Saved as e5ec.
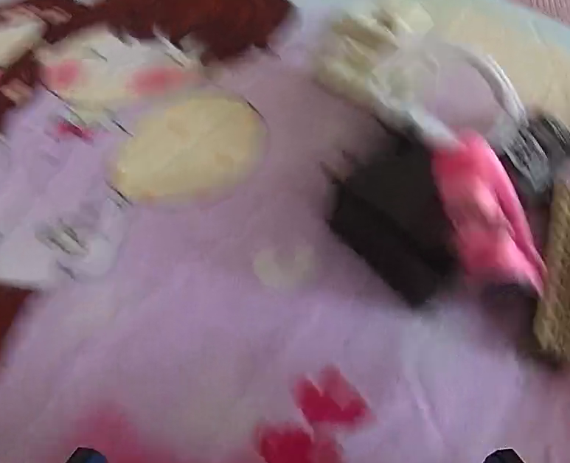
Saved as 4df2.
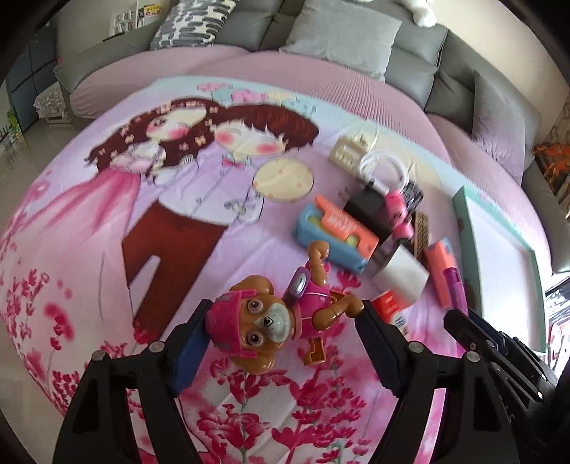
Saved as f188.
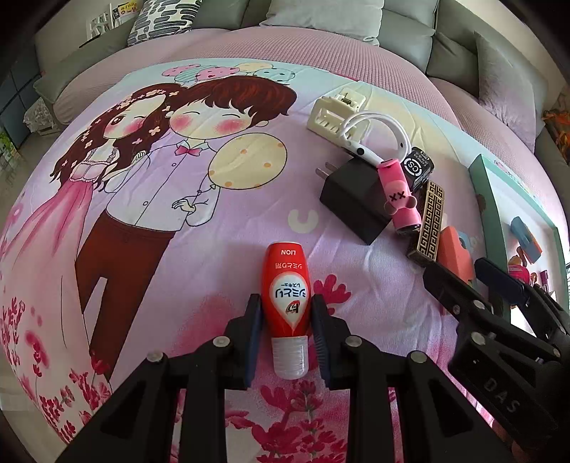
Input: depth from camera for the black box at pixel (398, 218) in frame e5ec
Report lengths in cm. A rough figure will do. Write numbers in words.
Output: fourteen centimetres
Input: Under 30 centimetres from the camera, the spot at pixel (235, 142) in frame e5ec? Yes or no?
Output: yes
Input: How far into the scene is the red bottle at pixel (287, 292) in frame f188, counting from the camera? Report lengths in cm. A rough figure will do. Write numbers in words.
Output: eleven centimetres
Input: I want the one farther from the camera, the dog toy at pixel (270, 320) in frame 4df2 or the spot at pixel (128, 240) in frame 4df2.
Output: the spot at pixel (128, 240) in frame 4df2
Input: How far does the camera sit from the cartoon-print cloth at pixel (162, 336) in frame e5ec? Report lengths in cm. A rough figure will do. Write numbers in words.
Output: fourteen centimetres
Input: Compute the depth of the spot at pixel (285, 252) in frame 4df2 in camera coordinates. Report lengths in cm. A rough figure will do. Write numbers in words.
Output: eighteen centimetres
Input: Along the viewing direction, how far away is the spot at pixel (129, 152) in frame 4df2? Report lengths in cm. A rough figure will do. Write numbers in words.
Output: twenty centimetres
